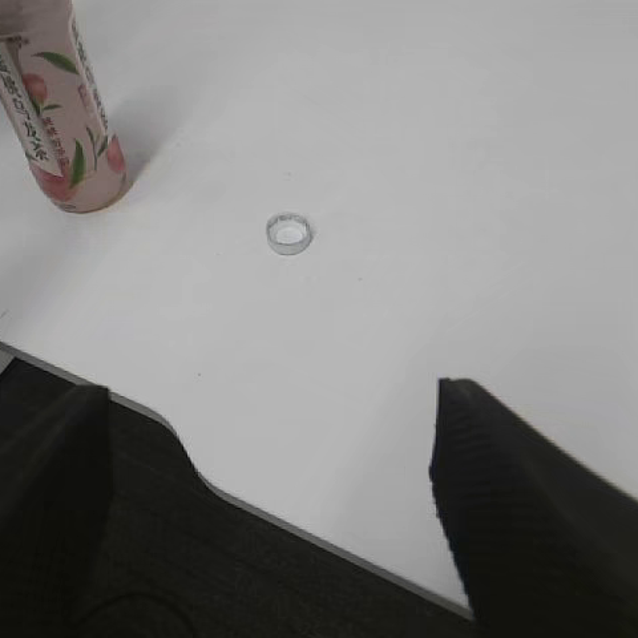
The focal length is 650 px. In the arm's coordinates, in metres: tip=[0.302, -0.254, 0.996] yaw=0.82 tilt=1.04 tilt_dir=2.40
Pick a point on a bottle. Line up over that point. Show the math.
Bottle: at (28, 43)
Spot straight below the gripper: (275, 628)
Gap right in the image ≈ -0.128 m
Gap up in the image ≈ 0.263 m
Image right, in the arm's axes = (cos(yaw), sin(yaw)) = (cos(0.82), sin(0.82)) = (0.682, 0.731)
Image up, in the arm's axes = (-sin(yaw), cos(yaw)) = (-0.731, 0.682)
Move = gap right × image right + gap up × image up = -0.128 × (0.682, 0.731) + 0.263 × (-0.731, 0.682) = (-0.280, 0.086) m
New position = tip + move = (0.302, -0.254) + (-0.280, 0.086) = (0.022, -0.168) m
Length of the move = √((-0.280)² + 0.086²) = 0.293 m
Already lined up (within 0.02 m)? 0.293 ≥ 0.02, so no
